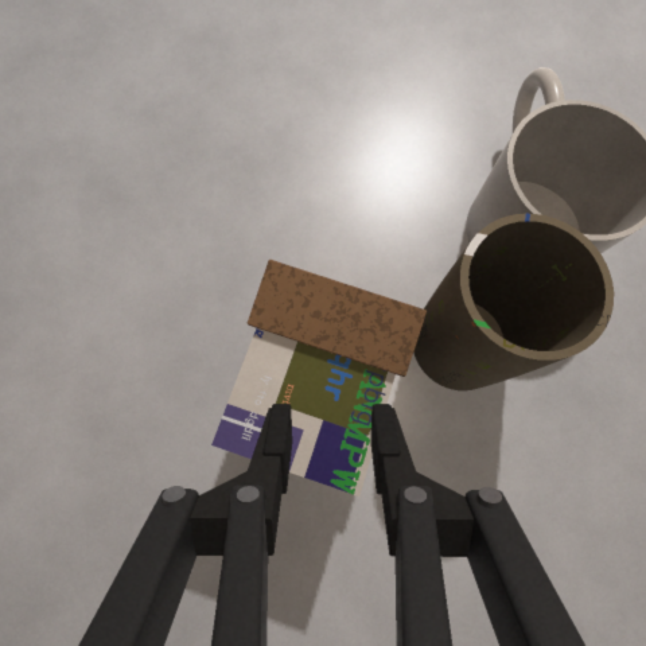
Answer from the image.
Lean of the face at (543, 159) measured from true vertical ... 2°
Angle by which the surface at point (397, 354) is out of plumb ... 78°
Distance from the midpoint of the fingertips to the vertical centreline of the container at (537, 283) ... 10.1 centimeters
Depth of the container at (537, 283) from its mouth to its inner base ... 9.9 centimeters
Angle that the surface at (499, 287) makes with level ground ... 88°
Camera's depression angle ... 74°
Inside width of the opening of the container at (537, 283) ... 5.4 centimeters
